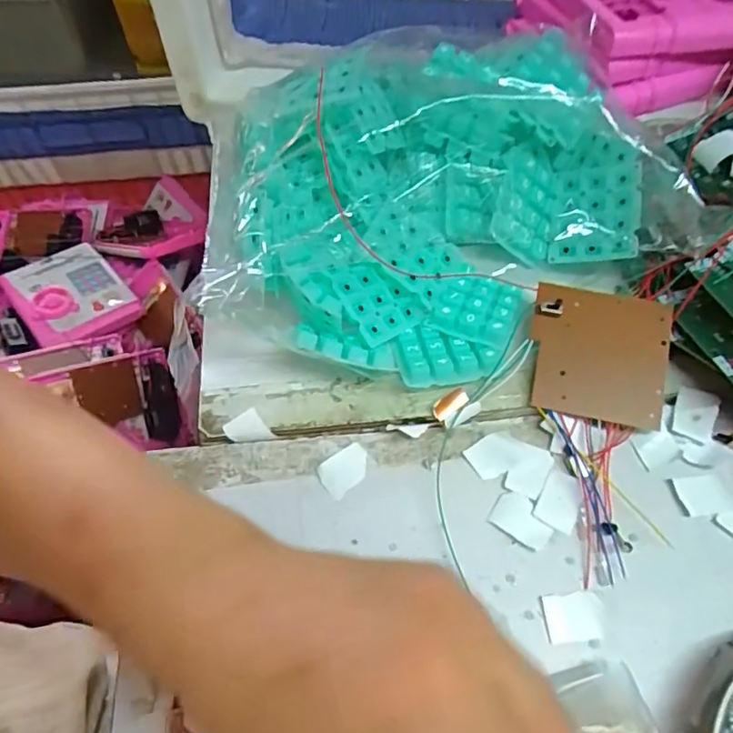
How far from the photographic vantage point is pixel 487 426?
0.320m

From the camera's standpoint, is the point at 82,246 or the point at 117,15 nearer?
the point at 82,246

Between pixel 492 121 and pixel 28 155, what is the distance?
920 millimetres

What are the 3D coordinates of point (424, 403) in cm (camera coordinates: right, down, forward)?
(3.2, 2.1, 32.2)

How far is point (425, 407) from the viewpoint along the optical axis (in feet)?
1.042

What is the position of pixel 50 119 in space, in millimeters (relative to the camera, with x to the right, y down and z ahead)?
(-500, -391, 911)

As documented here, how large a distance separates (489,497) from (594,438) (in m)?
0.066

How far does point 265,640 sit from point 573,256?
28.9 cm

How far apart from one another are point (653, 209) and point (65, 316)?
681mm

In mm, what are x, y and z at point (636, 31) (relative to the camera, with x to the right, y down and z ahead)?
(179, -222, 382)

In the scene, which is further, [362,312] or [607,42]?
[607,42]

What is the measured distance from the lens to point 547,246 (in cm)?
36.3

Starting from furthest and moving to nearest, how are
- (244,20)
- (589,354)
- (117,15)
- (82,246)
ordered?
(117,15) > (82,246) > (244,20) > (589,354)

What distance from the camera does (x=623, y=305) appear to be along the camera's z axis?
327 millimetres

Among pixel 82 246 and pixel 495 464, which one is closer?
pixel 495 464

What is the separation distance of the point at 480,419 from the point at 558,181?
0.162 meters

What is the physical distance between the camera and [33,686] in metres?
0.334

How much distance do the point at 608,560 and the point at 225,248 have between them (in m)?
0.248

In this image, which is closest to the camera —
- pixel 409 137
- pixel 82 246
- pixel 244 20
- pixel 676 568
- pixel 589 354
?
pixel 676 568

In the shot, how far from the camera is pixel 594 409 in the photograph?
31.2cm

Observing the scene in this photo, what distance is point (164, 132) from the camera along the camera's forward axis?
0.956m

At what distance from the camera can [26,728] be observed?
1.012 ft

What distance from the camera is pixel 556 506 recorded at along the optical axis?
0.296 metres
